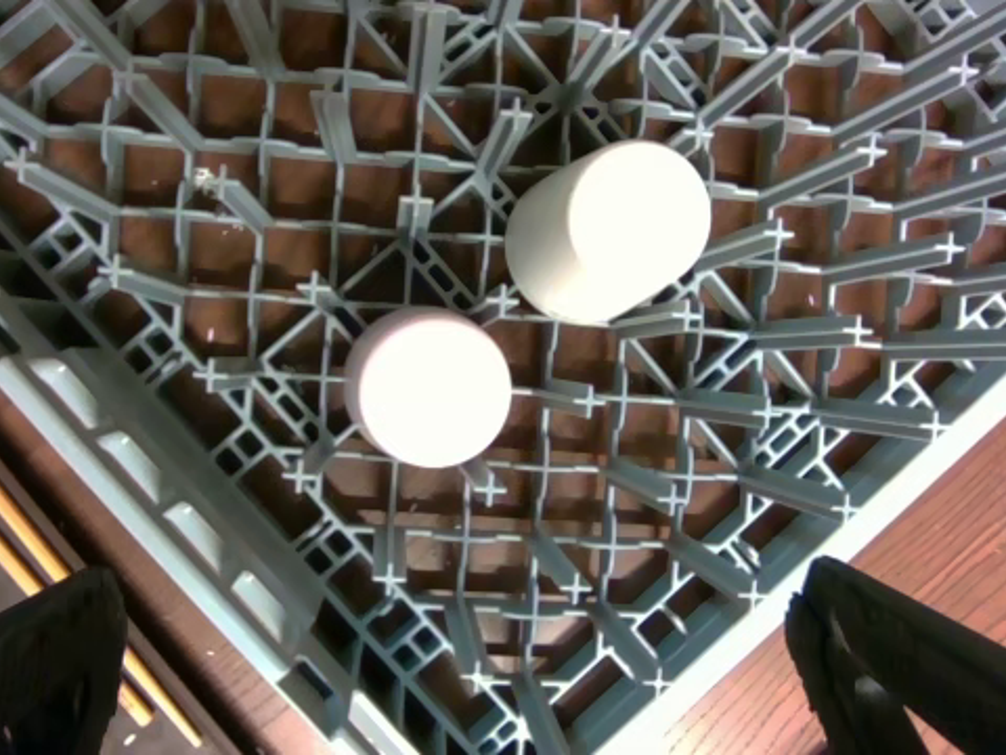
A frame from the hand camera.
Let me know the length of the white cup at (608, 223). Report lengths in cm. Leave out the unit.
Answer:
8.9
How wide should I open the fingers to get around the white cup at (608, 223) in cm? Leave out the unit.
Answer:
6.0
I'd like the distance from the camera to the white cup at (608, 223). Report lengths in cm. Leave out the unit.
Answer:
25.7
